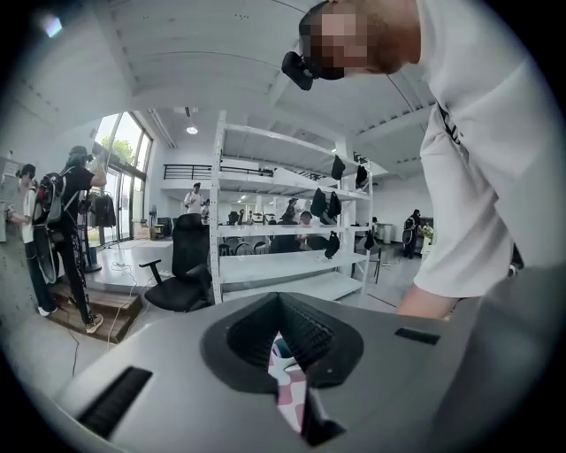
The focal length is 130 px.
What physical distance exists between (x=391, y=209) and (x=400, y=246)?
1478 mm

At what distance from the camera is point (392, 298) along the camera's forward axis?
1.54 metres

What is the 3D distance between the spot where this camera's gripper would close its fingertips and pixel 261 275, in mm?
1048

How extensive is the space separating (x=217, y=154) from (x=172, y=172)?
23.828 ft

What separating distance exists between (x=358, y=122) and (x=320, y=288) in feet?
9.55

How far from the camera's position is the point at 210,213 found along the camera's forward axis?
2.880ft

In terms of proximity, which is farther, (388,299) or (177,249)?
(388,299)

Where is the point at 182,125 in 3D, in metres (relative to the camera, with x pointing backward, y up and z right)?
(-4.142, 4.387, -4.321)

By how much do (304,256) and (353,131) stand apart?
2601 millimetres

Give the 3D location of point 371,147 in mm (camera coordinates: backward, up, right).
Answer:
(-2547, 1875, 2123)

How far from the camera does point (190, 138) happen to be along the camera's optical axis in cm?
522.1

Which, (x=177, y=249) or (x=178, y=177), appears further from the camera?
(x=178, y=177)

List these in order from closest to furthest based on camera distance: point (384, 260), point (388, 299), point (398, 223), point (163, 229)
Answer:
point (388, 299)
point (384, 260)
point (398, 223)
point (163, 229)

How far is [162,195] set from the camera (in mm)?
5299

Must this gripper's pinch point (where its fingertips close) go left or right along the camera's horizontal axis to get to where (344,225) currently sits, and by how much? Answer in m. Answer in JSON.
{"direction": "right", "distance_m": 1.089}

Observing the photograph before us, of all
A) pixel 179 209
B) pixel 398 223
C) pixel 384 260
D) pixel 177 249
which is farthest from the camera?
pixel 179 209

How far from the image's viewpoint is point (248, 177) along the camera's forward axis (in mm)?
971

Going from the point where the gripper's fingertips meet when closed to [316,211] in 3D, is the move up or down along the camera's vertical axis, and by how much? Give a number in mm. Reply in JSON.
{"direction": "up", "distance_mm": 196}

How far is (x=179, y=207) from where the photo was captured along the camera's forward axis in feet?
24.20

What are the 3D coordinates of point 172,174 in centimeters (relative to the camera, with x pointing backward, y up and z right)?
(-547.6, 265.7, -568.4)

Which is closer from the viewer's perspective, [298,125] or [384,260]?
[298,125]

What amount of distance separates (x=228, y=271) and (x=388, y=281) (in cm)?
277.9

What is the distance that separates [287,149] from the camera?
125.9 cm

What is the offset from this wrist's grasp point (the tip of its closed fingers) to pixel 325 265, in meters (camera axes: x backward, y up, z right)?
(-1.245, -0.371, 0.447)

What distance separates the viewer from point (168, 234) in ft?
16.56

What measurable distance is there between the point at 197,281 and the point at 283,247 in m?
1.36

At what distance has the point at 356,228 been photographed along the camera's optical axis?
1588 millimetres
